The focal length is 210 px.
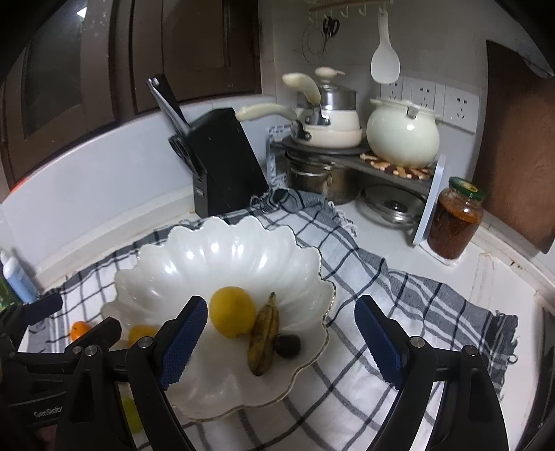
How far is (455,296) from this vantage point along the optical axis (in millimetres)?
244

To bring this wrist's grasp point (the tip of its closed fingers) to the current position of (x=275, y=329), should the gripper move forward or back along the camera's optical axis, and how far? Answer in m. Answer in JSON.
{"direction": "forward", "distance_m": 0.094}

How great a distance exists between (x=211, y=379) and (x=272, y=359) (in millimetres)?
75

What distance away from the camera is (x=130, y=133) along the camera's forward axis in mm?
323

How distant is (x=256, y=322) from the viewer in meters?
0.228

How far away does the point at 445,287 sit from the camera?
25.4 cm

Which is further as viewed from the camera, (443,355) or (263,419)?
(263,419)

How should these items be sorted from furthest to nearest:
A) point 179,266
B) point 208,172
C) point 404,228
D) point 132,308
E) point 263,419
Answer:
point 404,228 → point 208,172 → point 179,266 → point 132,308 → point 263,419

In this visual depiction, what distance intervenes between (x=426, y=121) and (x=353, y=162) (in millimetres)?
173

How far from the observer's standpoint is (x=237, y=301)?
0.221 metres

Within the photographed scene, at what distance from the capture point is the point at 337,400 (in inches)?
6.95

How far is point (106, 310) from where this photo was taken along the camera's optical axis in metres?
0.188

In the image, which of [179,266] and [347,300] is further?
[179,266]

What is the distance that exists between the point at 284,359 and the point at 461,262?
39.7 cm

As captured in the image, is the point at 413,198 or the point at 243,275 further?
the point at 413,198

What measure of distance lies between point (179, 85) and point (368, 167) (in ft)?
1.569

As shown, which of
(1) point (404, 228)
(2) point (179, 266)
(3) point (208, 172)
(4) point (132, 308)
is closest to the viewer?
(4) point (132, 308)

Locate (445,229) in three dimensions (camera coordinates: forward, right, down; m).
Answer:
(0.311, 0.307, -0.016)

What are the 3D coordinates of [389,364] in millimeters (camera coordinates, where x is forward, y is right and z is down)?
(65, 42, 49)

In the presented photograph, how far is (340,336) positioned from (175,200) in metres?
0.444

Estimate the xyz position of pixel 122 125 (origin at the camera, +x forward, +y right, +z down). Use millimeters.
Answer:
(321, -344, -246)

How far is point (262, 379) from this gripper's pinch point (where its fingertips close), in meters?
0.120

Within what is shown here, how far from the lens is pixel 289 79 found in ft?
0.817

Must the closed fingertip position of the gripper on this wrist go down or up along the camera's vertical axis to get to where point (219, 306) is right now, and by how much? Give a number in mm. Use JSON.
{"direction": "down", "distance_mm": 38}

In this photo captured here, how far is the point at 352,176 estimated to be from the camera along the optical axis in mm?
457

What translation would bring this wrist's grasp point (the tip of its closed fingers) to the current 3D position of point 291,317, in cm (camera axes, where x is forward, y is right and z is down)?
(12.0, 1.2, 5.9)

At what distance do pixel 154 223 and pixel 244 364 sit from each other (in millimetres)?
392
